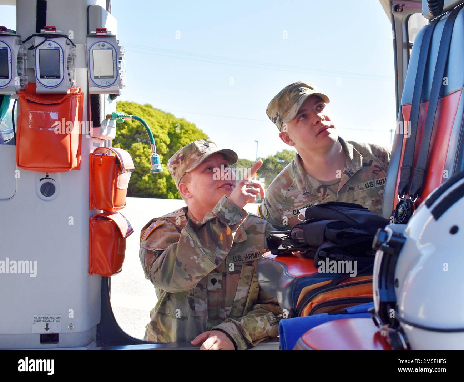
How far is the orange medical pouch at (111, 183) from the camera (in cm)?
207.2
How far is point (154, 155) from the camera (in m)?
2.35
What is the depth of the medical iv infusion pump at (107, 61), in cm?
195.6
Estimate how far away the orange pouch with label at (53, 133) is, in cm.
191.7
